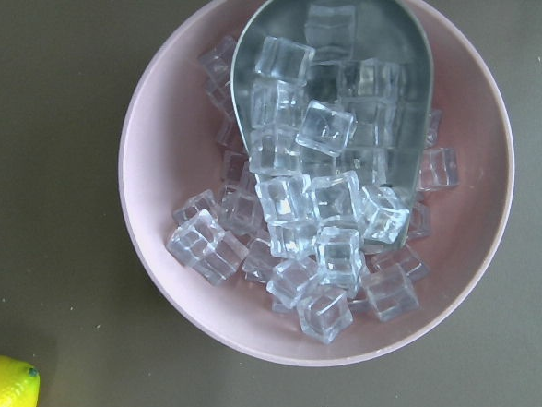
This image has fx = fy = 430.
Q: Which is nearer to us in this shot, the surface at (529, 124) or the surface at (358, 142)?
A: the surface at (358, 142)
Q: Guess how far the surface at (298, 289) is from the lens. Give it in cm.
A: approx. 23.3 centimetres
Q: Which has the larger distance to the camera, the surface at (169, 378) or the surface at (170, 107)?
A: the surface at (169, 378)
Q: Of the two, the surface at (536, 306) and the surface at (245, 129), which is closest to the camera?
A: the surface at (245, 129)
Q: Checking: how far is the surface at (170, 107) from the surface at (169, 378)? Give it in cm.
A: approx. 20.2 centimetres
